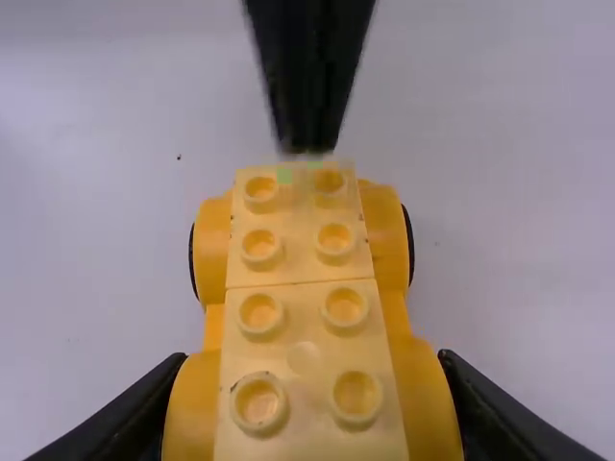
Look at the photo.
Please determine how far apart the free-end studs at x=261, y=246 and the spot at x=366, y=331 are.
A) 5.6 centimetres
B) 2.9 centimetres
B)

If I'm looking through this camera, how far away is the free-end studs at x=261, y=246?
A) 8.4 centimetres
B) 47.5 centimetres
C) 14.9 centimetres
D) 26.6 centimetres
A)

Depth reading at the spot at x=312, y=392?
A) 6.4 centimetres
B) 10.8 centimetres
A)

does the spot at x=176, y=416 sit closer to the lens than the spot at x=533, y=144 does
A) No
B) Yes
B)

